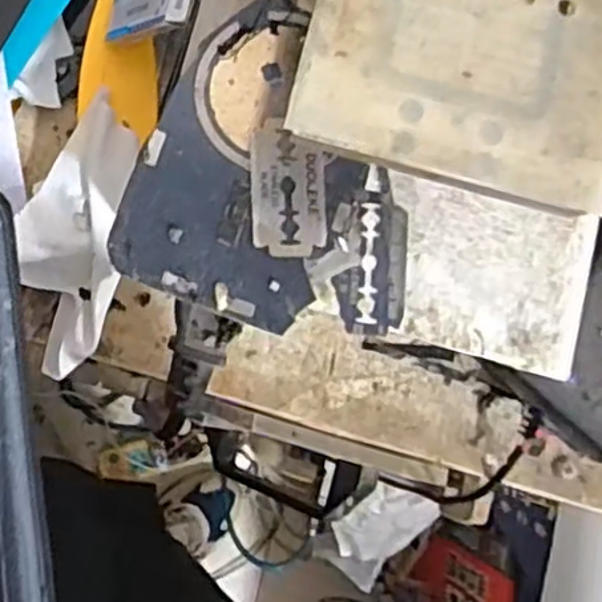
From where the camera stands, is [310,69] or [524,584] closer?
[310,69]

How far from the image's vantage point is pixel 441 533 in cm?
126.0

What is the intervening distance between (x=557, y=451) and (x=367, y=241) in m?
0.141

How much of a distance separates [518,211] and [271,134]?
0.079 m

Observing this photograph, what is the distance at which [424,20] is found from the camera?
0.203m

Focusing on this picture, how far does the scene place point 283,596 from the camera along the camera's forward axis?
4.238 feet

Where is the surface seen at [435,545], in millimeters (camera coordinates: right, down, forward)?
(172, 327, 1265)

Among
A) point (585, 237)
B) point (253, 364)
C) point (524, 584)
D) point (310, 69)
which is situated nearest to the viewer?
point (310, 69)

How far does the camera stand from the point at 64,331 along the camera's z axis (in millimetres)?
304

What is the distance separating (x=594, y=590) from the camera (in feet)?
2.931

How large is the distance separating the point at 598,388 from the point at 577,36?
0.144 meters

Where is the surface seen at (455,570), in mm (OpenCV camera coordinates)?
(188, 343, 1212)

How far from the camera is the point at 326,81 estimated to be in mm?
199

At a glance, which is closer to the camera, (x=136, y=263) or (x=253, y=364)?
(x=136, y=263)

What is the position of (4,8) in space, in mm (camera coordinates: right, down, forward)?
(-114, -113, 286)

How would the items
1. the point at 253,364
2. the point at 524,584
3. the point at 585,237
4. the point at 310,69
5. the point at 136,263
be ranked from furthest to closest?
the point at 524,584 → the point at 253,364 → the point at 585,237 → the point at 136,263 → the point at 310,69

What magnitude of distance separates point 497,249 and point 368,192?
0.042 metres

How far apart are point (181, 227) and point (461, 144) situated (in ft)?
0.279

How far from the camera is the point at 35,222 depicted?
0.292m

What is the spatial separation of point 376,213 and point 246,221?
0.040 meters

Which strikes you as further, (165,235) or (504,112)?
(165,235)

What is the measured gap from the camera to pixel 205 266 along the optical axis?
0.245 metres

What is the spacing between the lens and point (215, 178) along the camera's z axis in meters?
0.245
